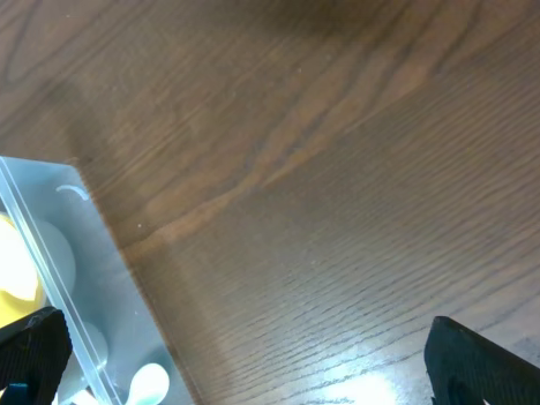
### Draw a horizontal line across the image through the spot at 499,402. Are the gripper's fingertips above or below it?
above

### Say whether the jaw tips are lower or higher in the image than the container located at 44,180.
lower

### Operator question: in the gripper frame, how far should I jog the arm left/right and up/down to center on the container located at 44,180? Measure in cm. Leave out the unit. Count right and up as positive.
(-18.6, -5.1)

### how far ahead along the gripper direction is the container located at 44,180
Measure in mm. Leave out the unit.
253

